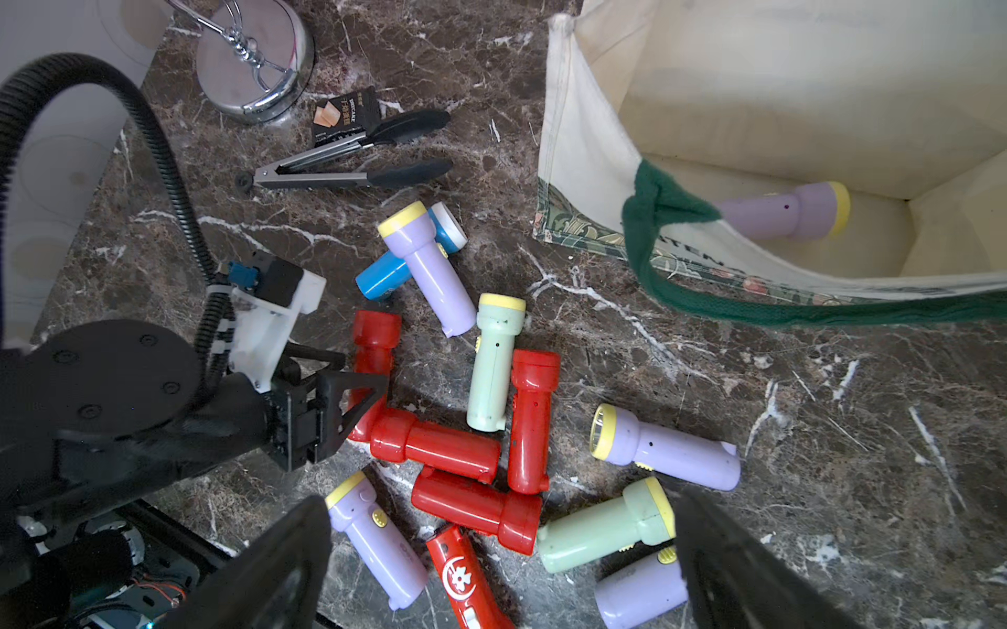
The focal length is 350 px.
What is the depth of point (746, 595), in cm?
6.8
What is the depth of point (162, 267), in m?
0.429
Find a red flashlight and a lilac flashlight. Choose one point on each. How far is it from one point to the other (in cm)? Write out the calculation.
Red flashlight: at (491, 512), depth ≈ 31.6 cm
Lilac flashlight: at (358, 518), depth ≈ 32.9 cm
Gap across the image ≈ 12.5 cm
Depth gap = 32.9 - 31.6 = 1.3 cm
Distance = sqrt(gap across the image^2 + depth gap^2) = sqrt(12.5^2 + 1.3^2) = 12.6 cm
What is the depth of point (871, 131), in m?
0.287
